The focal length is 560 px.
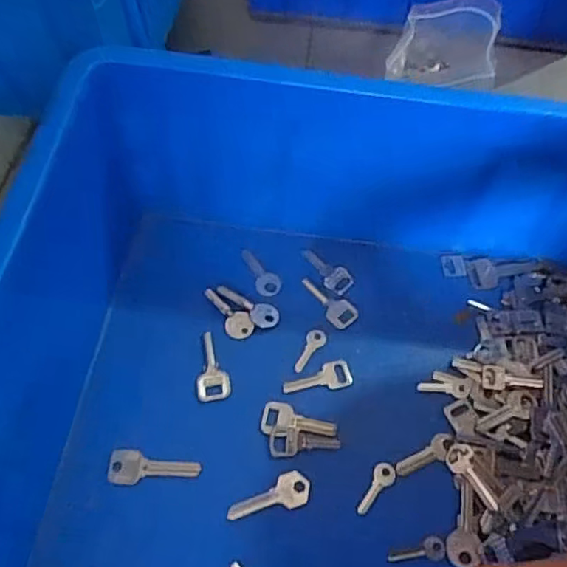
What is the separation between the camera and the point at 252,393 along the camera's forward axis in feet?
1.335

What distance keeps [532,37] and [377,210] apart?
349 millimetres

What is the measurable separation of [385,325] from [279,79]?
0.203 meters

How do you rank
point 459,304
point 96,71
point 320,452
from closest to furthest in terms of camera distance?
point 96,71
point 320,452
point 459,304

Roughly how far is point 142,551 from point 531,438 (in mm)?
274

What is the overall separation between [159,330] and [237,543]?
16.0 cm

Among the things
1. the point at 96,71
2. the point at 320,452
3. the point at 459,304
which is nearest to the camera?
the point at 96,71

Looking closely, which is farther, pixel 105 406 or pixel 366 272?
pixel 366 272

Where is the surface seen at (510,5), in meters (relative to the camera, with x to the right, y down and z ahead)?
(0.245, -0.300, 0.600)

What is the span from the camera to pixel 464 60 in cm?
56.7

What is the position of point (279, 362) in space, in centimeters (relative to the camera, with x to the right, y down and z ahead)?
(-0.3, 6.0, 42.0)

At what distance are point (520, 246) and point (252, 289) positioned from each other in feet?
0.736

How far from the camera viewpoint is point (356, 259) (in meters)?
0.470

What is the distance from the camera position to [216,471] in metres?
0.378

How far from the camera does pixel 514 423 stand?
399mm

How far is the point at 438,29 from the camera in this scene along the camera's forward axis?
0.518 m

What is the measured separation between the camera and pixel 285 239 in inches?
18.79

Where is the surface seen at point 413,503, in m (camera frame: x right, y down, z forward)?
(0.088, 0.148, 0.374)

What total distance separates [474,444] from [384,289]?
5.41 inches

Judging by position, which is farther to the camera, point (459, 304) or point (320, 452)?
point (459, 304)

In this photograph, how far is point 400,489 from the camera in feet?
1.244

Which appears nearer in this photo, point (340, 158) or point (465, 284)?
point (340, 158)

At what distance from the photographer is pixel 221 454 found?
384mm
